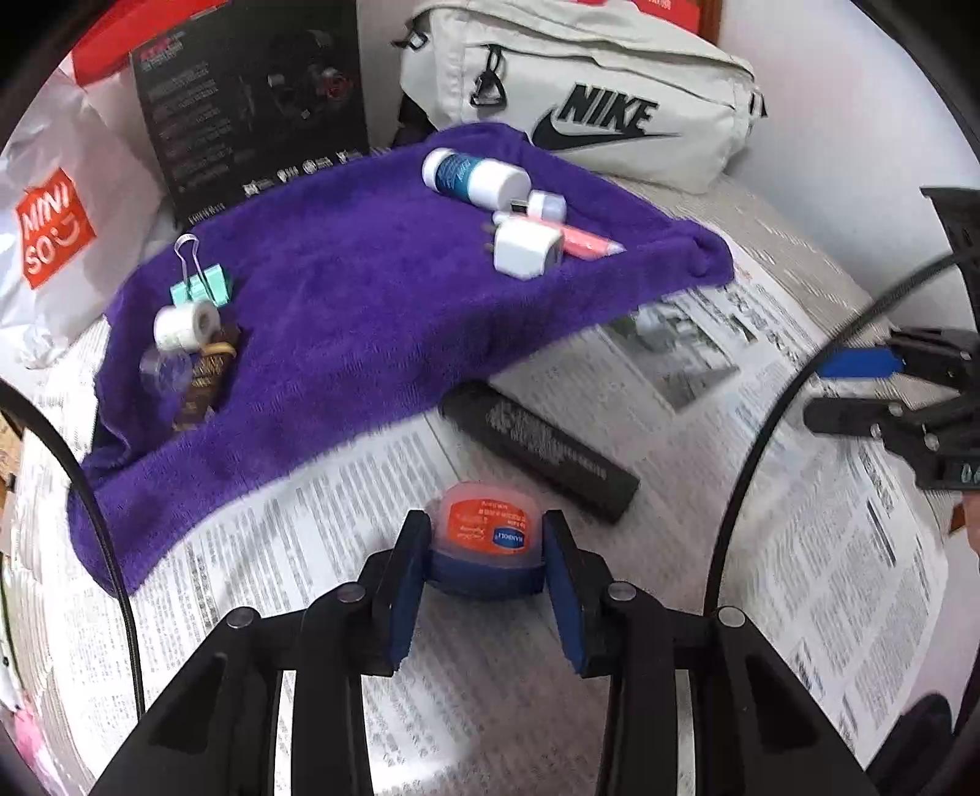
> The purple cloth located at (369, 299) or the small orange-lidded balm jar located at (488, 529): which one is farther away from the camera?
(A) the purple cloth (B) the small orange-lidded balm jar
(A)
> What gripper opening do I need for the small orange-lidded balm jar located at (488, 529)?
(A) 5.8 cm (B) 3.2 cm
(B)
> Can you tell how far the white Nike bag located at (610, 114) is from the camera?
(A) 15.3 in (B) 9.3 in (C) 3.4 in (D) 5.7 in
(B)
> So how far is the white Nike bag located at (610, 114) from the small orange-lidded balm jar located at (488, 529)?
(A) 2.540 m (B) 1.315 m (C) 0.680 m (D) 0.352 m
(D)
